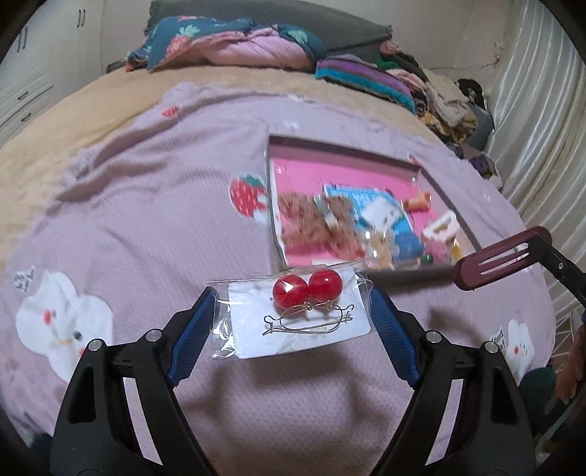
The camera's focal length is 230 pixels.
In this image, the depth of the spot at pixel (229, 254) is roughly 20cm.
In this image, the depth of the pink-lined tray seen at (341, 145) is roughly 34cm.
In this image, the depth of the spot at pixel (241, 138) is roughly 34cm.
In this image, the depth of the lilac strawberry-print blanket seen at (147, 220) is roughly 21cm.
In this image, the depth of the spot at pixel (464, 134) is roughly 135cm.
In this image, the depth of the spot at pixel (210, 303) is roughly 10cm.
